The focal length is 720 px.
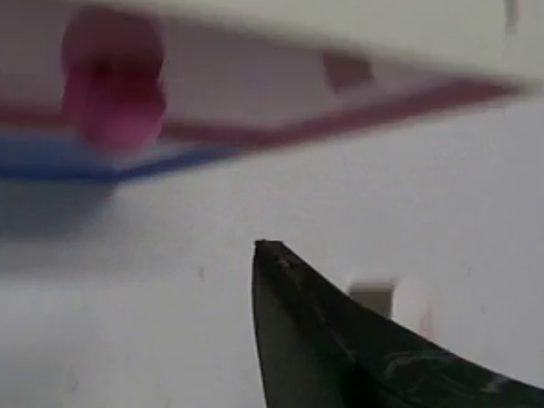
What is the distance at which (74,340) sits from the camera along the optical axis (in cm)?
24.8

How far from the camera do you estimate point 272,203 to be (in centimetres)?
32.5

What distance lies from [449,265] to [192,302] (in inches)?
6.94

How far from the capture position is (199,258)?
0.959ft

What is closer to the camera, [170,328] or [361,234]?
[170,328]

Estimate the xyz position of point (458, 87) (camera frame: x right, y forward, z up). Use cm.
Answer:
(3.6, 14.9, 2.3)

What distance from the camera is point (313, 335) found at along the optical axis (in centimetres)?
9.8

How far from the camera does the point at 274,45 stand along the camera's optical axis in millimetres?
114

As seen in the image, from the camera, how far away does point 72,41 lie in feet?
0.35

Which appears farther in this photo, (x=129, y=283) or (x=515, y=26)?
(x=129, y=283)

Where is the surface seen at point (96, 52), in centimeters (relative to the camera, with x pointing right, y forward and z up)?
(-2.9, 11.6, 2.5)

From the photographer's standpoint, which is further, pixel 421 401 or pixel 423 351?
pixel 423 351

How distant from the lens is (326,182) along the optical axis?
351 mm

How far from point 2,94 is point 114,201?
13.2 cm

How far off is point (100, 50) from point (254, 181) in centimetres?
20.5

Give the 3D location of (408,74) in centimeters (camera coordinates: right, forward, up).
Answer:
(2.5, 13.8, 2.4)

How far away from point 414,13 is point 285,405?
69mm

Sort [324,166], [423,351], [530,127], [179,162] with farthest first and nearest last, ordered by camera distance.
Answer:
[530,127] → [324,166] → [179,162] → [423,351]

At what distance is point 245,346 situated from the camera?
0.30m

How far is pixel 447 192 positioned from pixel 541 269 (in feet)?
0.33

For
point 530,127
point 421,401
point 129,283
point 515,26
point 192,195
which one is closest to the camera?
point 421,401

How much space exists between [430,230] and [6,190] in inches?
9.52

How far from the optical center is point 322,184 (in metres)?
0.35
